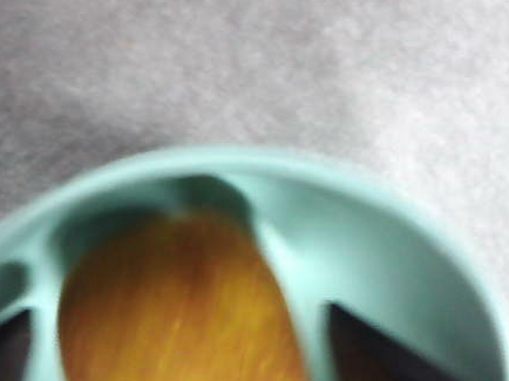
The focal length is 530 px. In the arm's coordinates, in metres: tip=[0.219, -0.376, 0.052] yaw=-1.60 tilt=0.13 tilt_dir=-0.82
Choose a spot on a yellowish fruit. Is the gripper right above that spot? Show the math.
Yellowish fruit: at (184, 344)
Spot straight below the gripper: (186, 318)
Error right in the image ≈ -0.002 m
Error up in the image ≈ 0.006 m (as if seen from straight overhead; perspective puts the point's pixel below the landing spot)
Image right, in the arm's axes = (cos(yaw), sin(yaw)) = (cos(-1.60), sin(-1.60)) = (-0.029, -1.000)
Image up, in the arm's axes = (-sin(yaw), cos(yaw)) = (1.000, -0.029)
Move = error right * image right + error up * image up = -0.002 * (-0.029, -1.000) + 0.006 * (1.000, -0.029) = (0.006, 0.002) m
Target = tip + move = (0.219, -0.376) + (0.006, 0.002) = (0.225, -0.374) m
Length of the move = sqrt(0.006^2 + 0.002^2) = 0.006 m
Lined up (within 0.02 m)? 0.006 < 0.02, so yes
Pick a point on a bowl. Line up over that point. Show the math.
Bowl: at (267, 160)
Spot straight below the gripper: (186, 318)
Error right in the image ≈ 0.025 m
Error up in the image ≈ 0.031 m
Image right, in the arm's axes = (cos(yaw), sin(yaw)) = (cos(-1.60), sin(-1.60)) = (-0.029, -1.000)
Image up, in the arm's axes = (-sin(yaw), cos(yaw)) = (1.000, -0.029)
Move = error right * image right + error up * image up = 0.025 * (-0.029, -1.000) + 0.031 * (1.000, -0.029) = (0.030, -0.026) m
Target = tip + move = (0.219, -0.376) + (0.030, -0.026) = (0.249, -0.402) m
Length of the move = sqrt(0.030^2 + (-0.026)^2) = 0.040 m
Lined up before moving (within 0.02 m)? 0.040 >= 0.02, so no
